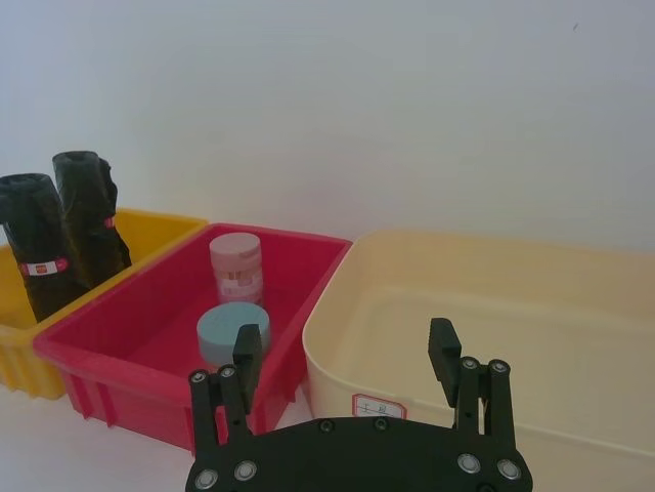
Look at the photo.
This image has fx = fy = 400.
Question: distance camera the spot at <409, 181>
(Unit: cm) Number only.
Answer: 49

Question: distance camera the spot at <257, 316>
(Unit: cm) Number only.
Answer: 28

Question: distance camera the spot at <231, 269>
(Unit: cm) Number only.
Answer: 38

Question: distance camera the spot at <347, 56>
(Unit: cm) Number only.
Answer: 45

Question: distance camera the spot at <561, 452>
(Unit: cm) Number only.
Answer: 20

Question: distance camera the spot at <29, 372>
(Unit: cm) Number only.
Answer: 31

